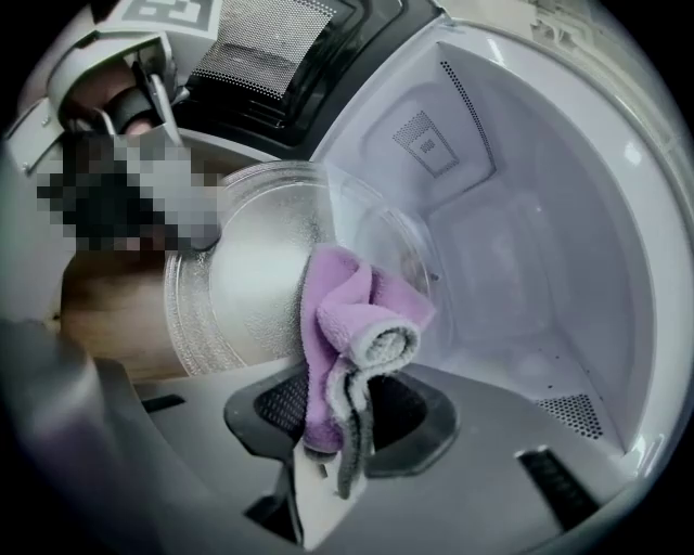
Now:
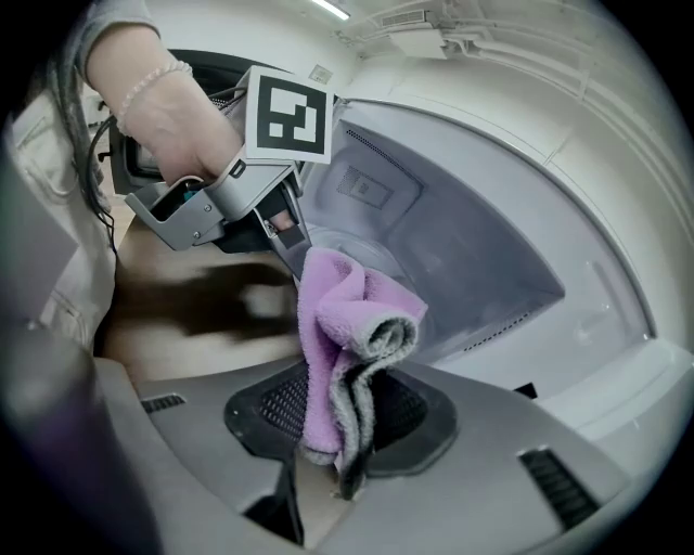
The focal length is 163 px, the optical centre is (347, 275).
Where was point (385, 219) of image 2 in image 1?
[436, 192]
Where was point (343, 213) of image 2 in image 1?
[391, 169]
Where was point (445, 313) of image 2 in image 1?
[468, 322]
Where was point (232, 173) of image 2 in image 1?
moved
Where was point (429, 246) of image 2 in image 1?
[479, 242]
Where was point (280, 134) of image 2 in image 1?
moved
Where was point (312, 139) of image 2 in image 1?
moved
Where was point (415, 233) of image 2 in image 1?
[467, 220]
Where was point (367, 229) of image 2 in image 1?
[412, 197]
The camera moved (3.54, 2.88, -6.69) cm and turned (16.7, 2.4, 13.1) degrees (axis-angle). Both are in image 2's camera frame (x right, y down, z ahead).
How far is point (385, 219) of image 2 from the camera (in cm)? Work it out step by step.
Same point in image 1: (436, 192)
Lens distortion: too large to triangulate
Estimated depth ≈ 39.4 cm
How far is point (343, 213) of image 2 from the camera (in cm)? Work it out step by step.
Same point in image 1: (391, 169)
Lens distortion: too large to triangulate
Estimated depth ≈ 33.4 cm
